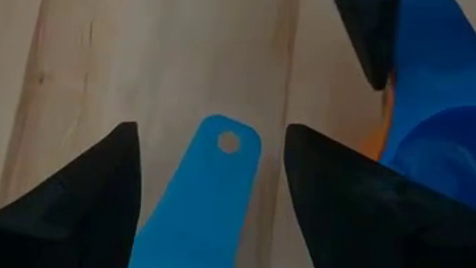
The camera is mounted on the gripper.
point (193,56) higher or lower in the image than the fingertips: higher
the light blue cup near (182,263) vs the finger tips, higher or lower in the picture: lower
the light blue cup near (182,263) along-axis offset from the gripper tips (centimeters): 3.9
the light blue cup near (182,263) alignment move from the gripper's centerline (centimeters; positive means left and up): (1.0, -7.3)
